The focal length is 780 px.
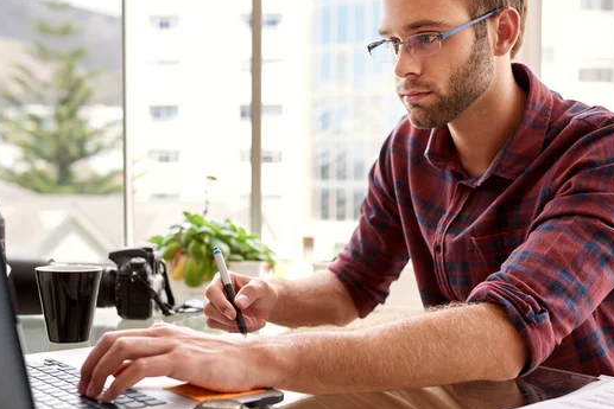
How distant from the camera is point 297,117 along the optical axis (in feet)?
11.4

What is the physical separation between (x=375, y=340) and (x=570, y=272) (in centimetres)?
33

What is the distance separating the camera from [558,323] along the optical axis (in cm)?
113

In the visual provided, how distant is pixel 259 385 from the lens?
0.94 m

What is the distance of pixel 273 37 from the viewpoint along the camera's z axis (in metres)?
3.31

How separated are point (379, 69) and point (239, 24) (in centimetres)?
64

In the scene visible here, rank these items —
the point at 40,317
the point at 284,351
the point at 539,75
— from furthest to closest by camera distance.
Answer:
1. the point at 539,75
2. the point at 40,317
3. the point at 284,351

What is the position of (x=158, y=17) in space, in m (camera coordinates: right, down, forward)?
(-0.70, -0.89, 3.72)

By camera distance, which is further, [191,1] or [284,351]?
[191,1]

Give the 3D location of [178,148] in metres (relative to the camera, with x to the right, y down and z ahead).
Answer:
(-0.60, -0.26, 3.66)

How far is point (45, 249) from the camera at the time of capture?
471 centimetres

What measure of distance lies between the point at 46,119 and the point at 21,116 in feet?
0.79

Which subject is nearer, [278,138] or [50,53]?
[278,138]

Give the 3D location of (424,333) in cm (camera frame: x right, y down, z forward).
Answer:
(16, 17, 104)

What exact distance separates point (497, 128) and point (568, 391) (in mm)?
711

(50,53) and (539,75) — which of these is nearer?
(539,75)

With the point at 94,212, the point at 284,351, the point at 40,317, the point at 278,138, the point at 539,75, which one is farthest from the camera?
the point at 94,212

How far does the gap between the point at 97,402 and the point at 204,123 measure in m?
2.89

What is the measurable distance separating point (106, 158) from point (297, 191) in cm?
335

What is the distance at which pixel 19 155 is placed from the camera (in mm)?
6354

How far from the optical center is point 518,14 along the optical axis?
165 cm

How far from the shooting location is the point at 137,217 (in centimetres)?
329

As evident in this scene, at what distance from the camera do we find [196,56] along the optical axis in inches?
147
